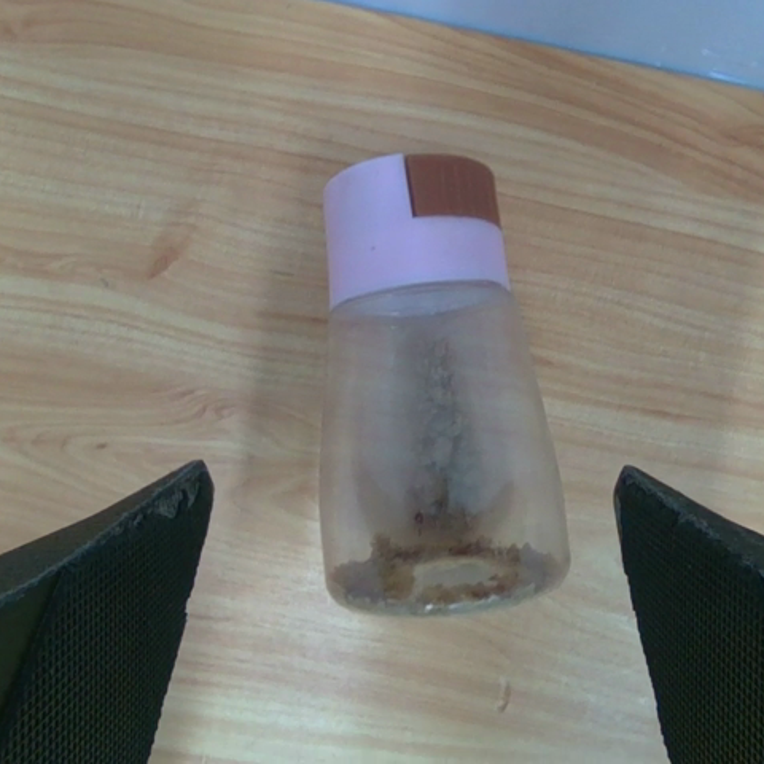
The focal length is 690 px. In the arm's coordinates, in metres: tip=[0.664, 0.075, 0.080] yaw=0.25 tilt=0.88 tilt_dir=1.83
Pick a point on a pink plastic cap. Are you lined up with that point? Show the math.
Pink plastic cap: pixel (413, 215)
Where the gripper would land, going straight down: (412, 468)
Error right in the picture ≈ 0.000 m
Error up in the picture ≈ 0.059 m
Picture right, in the arm's axes = (cos(yaw), sin(yaw)) = (cos(0.25), sin(0.25)) = (0.969, 0.247)
Picture up, in the arm's axes = (-sin(yaw), cos(yaw)) = (-0.247, 0.969)
Move = error right × picture right + error up × picture up = 0.000 × (0.969, 0.247) + 0.059 × (-0.247, 0.969) = (-0.015, 0.057) m
Goal = tip + move = (0.664, 0.075) + (-0.015, 0.057) = (0.649, 0.132) m
Length of the move = √((-0.015)² + 0.057²) = 0.059 m
Lined up (within 0.02 m)? 0.059 ≥ 0.02, so no
